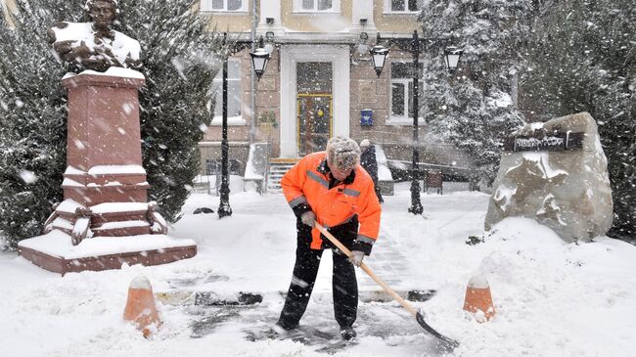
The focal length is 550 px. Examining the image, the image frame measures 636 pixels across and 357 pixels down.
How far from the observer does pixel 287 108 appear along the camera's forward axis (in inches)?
862

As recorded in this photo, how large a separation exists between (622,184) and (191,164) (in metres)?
6.80

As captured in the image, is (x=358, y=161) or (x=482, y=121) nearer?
(x=358, y=161)

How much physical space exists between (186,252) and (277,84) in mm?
15303

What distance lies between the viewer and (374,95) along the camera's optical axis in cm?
2191

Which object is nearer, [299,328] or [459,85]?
[299,328]

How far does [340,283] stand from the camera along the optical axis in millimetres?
4734

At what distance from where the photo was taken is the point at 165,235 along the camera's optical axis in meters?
7.28

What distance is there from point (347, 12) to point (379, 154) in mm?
5937

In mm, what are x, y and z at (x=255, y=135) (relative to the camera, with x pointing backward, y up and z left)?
(-21766, 1704, 2459)

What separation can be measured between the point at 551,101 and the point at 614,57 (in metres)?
1.17

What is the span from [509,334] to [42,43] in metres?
7.03

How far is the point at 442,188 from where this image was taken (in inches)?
805

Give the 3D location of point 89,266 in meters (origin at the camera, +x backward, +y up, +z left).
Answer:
(-6.29, -1.01, 2.61)

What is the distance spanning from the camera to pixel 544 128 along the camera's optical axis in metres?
8.06

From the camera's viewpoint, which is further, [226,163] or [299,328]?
[226,163]

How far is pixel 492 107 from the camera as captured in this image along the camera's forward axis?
61.8 feet

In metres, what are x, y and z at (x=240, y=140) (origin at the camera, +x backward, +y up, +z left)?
(-21.73, 1.51, 3.07)

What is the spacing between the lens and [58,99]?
769cm

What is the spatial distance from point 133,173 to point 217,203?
27.4 ft

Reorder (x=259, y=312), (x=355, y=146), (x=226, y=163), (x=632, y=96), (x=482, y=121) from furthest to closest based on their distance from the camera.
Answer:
(x=482, y=121), (x=226, y=163), (x=632, y=96), (x=259, y=312), (x=355, y=146)

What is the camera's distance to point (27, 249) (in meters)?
6.97

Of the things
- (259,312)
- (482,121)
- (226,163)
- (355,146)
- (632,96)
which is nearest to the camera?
(355,146)
